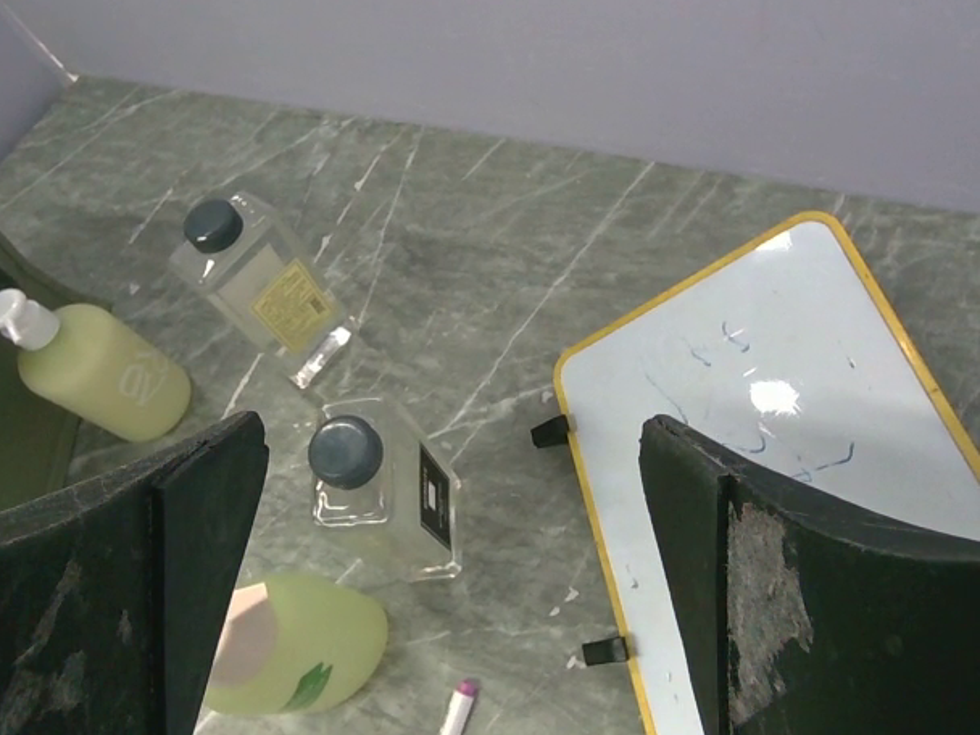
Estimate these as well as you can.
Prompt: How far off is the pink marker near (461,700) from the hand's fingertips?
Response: The fingertips are 0.32m from the pink marker near (461,700).

